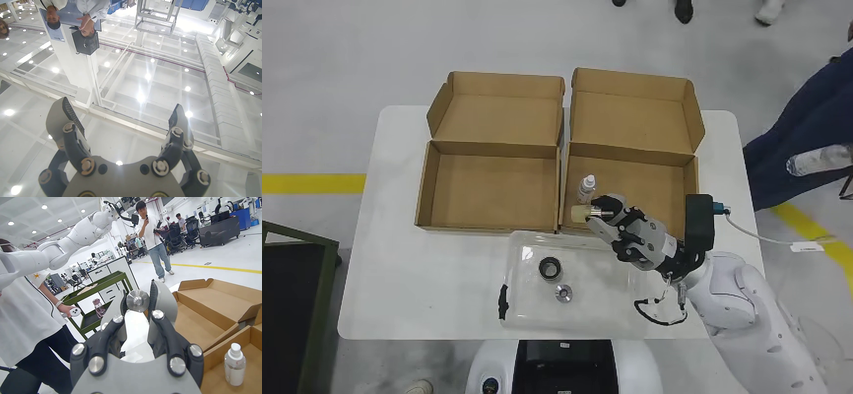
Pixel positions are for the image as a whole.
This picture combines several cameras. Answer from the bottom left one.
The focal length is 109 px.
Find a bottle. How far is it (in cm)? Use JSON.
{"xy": [235, 368], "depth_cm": 19.7}
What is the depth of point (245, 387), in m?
0.22
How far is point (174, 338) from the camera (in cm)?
7.0
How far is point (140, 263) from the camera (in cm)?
512.8
